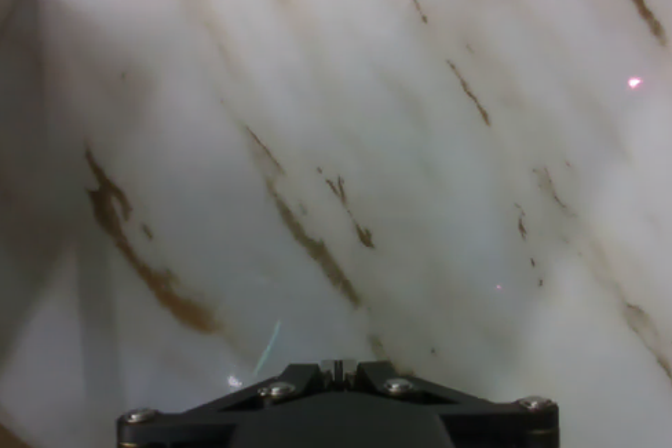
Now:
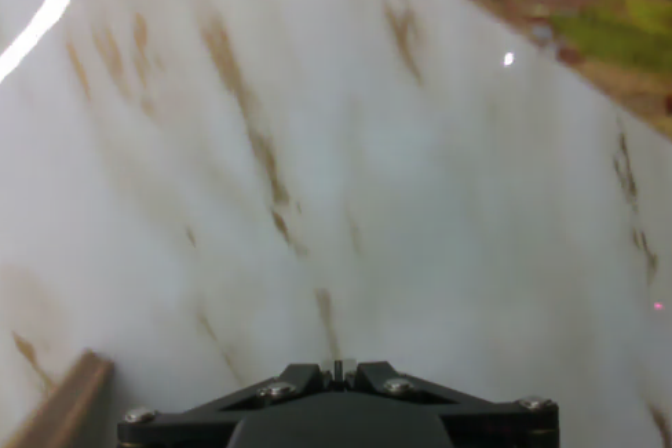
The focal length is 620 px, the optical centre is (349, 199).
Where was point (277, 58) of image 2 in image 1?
out of view
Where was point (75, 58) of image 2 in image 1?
out of view
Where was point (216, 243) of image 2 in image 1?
out of view
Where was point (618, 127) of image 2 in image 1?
out of view
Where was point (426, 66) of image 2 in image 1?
out of view
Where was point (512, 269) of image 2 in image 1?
out of view
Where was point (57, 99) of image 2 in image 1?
out of view
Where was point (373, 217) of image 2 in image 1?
out of view
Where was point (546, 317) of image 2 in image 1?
out of view
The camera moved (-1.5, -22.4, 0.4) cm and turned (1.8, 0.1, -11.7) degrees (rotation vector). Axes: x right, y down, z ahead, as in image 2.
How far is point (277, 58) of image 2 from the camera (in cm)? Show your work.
Match in image 1: out of view, so can't triangulate
Depth: about 33.1 cm
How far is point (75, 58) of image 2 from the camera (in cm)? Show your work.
Match in image 1: out of view, so can't triangulate
Depth: about 33.4 cm
